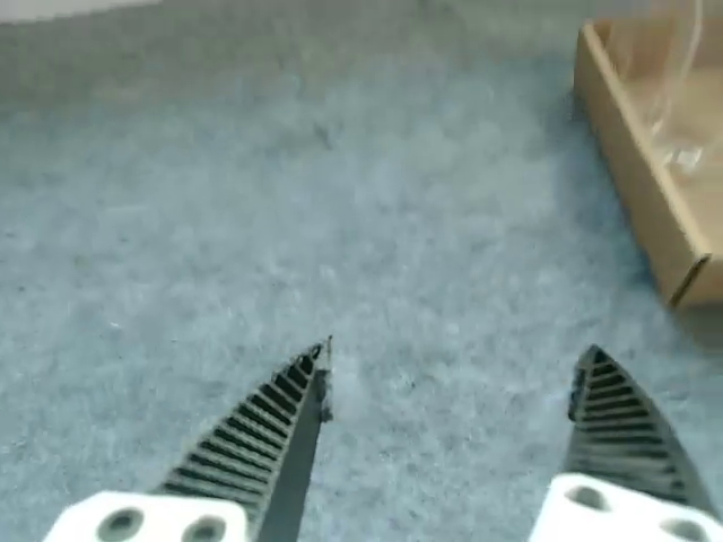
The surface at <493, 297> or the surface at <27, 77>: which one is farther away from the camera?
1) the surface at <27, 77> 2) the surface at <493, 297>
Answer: 1) the surface at <27, 77>
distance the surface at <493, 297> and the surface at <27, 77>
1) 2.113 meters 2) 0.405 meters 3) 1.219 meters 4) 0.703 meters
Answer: 2) 0.405 meters
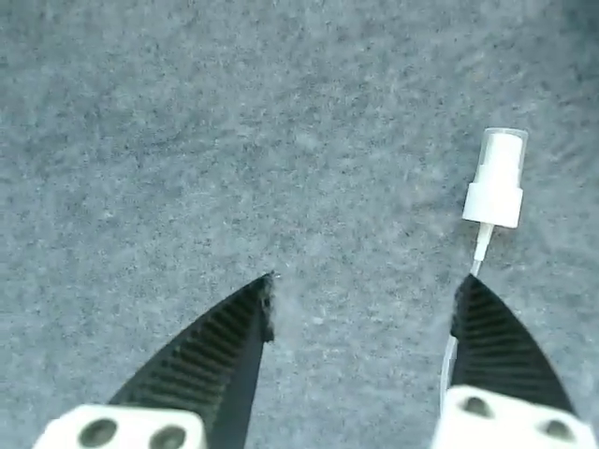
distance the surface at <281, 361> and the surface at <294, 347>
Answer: 0.011 meters
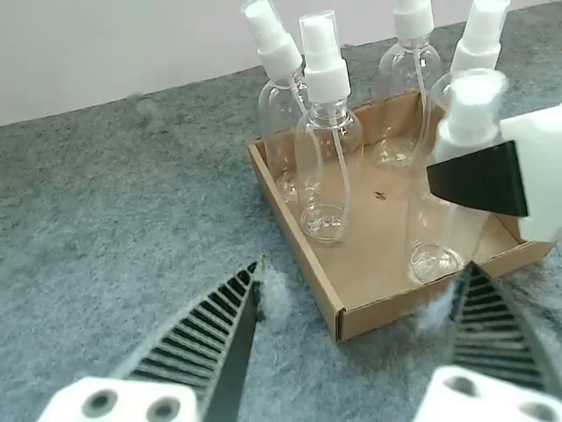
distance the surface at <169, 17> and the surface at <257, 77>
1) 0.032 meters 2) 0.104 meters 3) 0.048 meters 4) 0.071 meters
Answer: 2) 0.104 meters
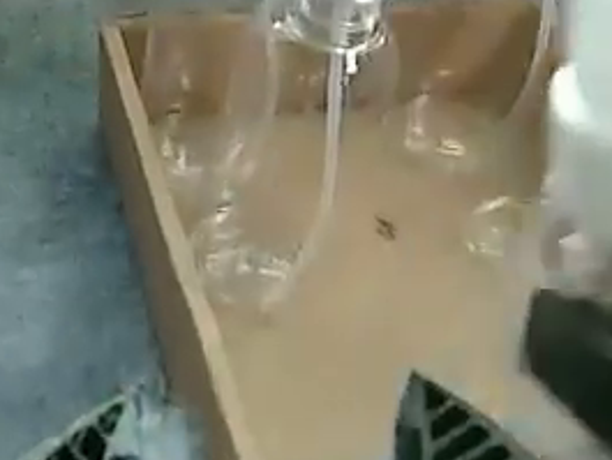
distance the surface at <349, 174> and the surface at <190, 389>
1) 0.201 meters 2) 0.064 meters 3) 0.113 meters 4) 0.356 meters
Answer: 3) 0.113 meters
